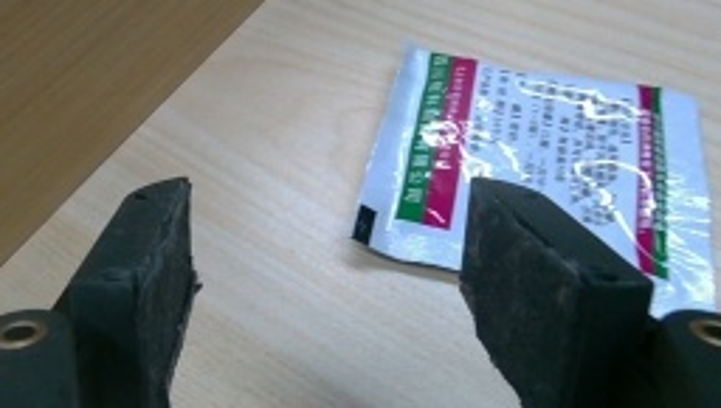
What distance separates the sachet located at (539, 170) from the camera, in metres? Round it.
Around 0.17m
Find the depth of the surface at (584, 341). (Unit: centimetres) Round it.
Around 7cm
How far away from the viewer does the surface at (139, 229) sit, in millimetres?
Around 79mm
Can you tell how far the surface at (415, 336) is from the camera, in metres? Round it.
Around 0.14m
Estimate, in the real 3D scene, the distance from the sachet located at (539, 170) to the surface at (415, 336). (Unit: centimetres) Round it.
Around 6cm
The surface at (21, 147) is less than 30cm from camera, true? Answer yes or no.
Yes
